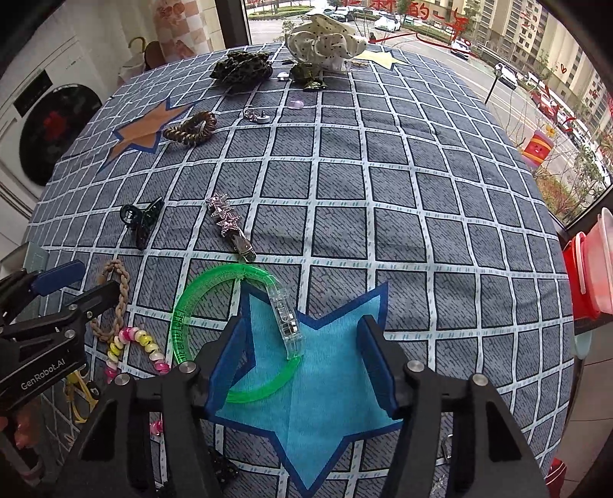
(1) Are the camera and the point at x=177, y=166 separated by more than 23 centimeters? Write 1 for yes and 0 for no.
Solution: 0
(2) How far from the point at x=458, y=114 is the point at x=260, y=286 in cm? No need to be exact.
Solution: about 31 centimeters
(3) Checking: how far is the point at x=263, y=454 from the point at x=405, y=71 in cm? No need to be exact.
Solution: about 47 centimeters
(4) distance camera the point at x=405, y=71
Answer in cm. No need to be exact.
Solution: about 25 centimeters
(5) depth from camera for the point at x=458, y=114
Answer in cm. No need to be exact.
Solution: about 20 centimeters
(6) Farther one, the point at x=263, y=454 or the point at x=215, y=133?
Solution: the point at x=215, y=133
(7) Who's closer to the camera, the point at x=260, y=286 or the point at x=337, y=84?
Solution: the point at x=260, y=286
